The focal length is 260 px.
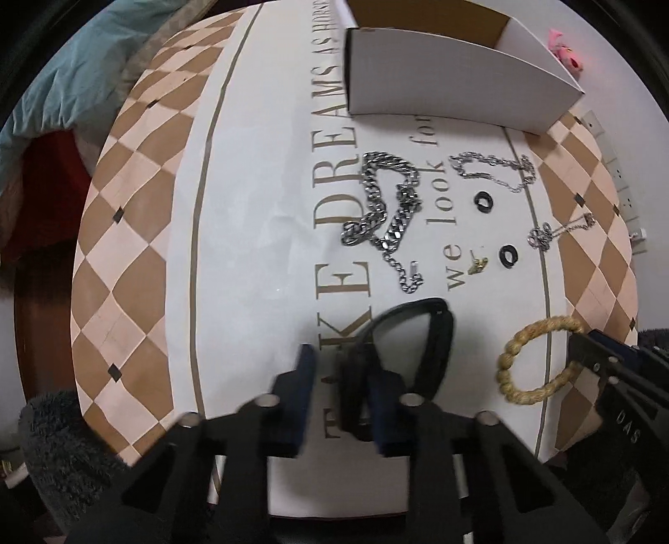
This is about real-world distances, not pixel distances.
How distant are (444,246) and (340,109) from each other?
0.115 m

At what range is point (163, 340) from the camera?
12.9 cm

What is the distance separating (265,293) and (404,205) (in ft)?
0.295

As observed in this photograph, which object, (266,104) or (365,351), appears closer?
(365,351)

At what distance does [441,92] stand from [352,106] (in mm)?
60

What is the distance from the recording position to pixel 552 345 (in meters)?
0.126

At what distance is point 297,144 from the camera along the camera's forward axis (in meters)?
0.143

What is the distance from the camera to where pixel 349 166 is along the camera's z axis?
140mm

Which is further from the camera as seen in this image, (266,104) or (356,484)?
(266,104)

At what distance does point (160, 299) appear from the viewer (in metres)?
0.132

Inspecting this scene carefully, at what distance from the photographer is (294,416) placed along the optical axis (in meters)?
0.075

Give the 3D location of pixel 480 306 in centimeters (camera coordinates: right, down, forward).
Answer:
(8.2, 1.3, 13.0)

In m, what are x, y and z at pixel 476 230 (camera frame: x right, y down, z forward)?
(0.084, -0.033, 0.135)

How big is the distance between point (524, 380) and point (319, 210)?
0.167 m

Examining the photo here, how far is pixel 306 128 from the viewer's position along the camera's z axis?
14.4 cm

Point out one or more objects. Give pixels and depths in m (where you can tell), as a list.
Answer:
- open white box (439,83): 0.113 m
- thick silver chain (387,201)
- small gold earring (476,265): 0.133 m
- thinner chain (494,167)
- black band bracelet (412,334)

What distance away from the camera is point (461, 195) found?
0.138 meters
